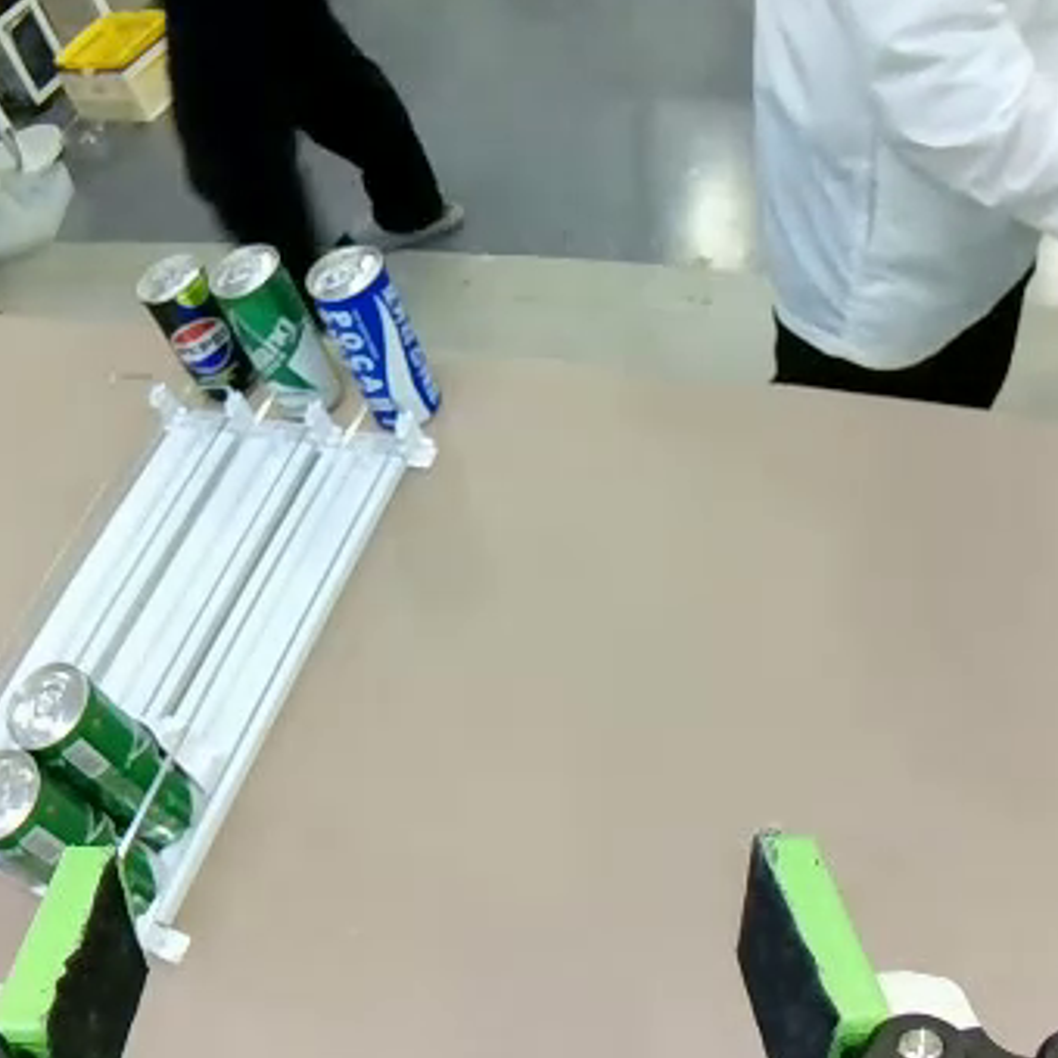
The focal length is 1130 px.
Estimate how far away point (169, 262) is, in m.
0.811
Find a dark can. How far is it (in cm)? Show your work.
Position in the image: (175, 294)
Endpoints: (159, 261), (223, 389)
Size in the image = √((223 - 159)² + (389 - 261)²) = 143 px
Real size ≈ 10.8 cm
Depth = focal length · real size / size in the image = 1130 · 10.8 / 143 = 85.3 cm
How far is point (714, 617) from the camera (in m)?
0.634
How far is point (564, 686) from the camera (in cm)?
63.5
